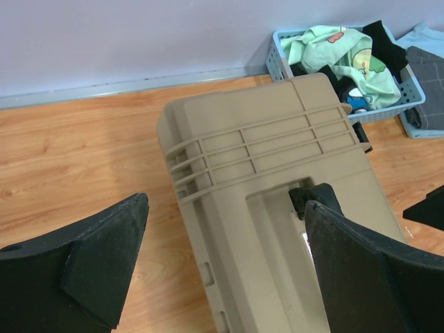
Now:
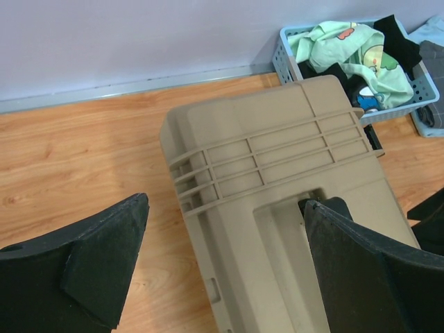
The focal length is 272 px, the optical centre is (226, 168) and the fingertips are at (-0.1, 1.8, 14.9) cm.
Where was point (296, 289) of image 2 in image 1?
[287, 273]
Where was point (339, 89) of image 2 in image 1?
[328, 86]
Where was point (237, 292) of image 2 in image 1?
[230, 274]
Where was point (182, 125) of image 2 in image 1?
[179, 116]
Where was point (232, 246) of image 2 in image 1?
[225, 230]
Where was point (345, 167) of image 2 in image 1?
[333, 158]
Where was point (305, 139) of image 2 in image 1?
[295, 131]
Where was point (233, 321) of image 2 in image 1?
[226, 303]
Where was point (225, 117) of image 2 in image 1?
[220, 109]
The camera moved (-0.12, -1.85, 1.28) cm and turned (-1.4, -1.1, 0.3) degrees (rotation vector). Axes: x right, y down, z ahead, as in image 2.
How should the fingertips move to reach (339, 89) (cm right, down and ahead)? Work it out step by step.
Match in image 1: (328, 86)
Lens distortion: small
Without the rotation = (328, 86) rotated by (1.4, 1.1, -0.3) degrees = (334, 77)
Parallax in y = 77 − 89 = -12 px
Pixels from centre = 77 − 168 = -91 px
Depth = (focal length × move down − pixels from centre × move ahead) / parallax = (272 × (-1.85) − (-91) × 1.28) / (-12) = (-503.2 − (-116.48)) / (-12) = -386.72 / (-12) = 32.2 cm
Right of the camera ≈ 13.5 cm
Down from the camera ≈ -9.5 cm
From the fingertips = (right, down, depth) − fingertips = (13.5, -9.5, 32.2) − (-0.1, 1.8, 14.9) = (13.6, -11.3, 17.3) cm
Between the fingers? no
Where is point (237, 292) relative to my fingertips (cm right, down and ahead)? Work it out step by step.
Match in image 1: (230, 274)
Lens distortion: small
Without the rotation = (230, 274) rotated by (1.4, 1.1, -0.3) degrees = (236, 266)
Parallax in y = 266 − 292 = -26 px
Pixels from centre = 266 − 168 = 98 px
Depth = (focal length × move down − pixels from centre × move ahead) / parallax = (272 × (-1.85) − 98 × 1.28) / (-26) = (-503.2 − 125.44) / (-26) = -628.64 / (-26) = 24.2 cm
Right of the camera = (x − centre x) × depth / focal length = (237 − 226) × 24.2 / 272 = 1.0 cm
Down from the camera = (y − centre y) × depth / focal length = (292 − 168) × 24.2 / 272 = 11.0 cm
From the fingertips = (right, down, depth) − fingertips = (1.0, 11.0, 24.2) − (-0.1, 1.8, 14.9) = (1.1, 9.2, 9.3) cm
Between the fingers? no
